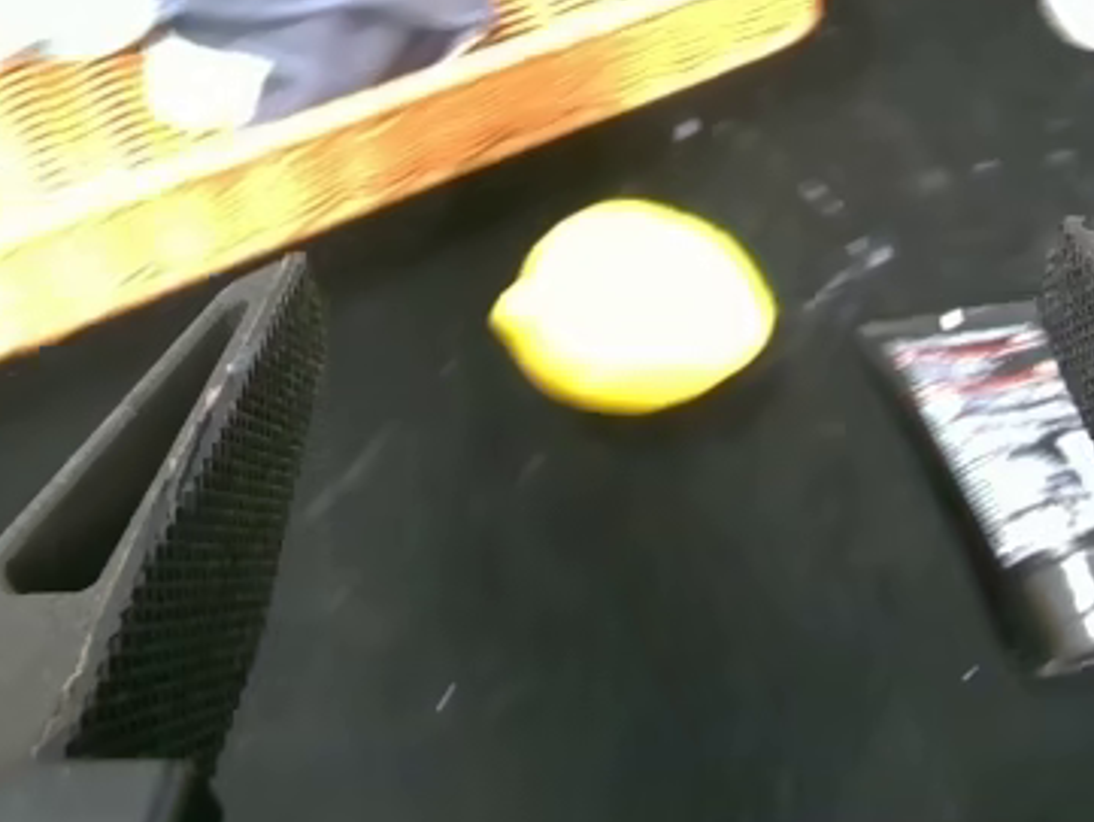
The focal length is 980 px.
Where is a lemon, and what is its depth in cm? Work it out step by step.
Location: (631, 320)
Edges: (529, 377), (733, 240)
Size in the image = sqrt((733 - 529)^2 + (377 - 240)^2) = 246 px
Actual size: about 8.0 cm
Distance from the camera = focal length * actual size / size in the image = 980 * 8.0 / 246 = 31.9 cm
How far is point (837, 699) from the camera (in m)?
0.32
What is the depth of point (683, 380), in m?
0.31
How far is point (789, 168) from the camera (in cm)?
39.2
